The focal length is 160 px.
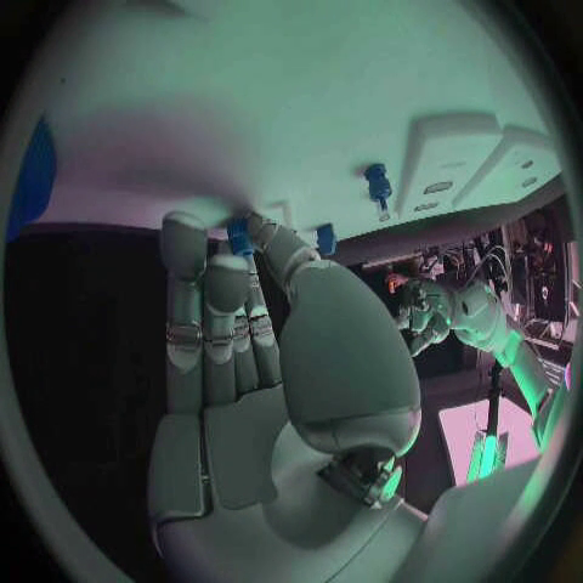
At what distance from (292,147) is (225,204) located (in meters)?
0.06

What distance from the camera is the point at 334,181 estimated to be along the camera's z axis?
0.09 metres

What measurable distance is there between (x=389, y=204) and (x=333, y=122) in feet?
0.35

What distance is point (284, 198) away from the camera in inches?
4.17

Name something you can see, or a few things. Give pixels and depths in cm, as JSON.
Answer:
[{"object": "blue peg", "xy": [379, 185], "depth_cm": 8.0}]

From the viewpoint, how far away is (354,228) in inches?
7.51

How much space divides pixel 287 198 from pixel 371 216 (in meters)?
0.11

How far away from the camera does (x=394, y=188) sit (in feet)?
0.33

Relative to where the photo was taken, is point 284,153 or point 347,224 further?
point 347,224

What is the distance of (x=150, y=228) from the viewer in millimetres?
97

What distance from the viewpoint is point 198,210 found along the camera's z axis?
0.310 ft

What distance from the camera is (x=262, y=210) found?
0.381 feet

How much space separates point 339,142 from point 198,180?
0.231 feet

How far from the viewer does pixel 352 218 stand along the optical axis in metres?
0.16

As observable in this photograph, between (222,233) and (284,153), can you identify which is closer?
(284,153)

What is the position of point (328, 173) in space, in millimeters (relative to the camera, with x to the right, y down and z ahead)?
(24, -55, 85)

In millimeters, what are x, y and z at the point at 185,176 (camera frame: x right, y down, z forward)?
(-50, -45, 63)

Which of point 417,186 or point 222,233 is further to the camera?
point 222,233
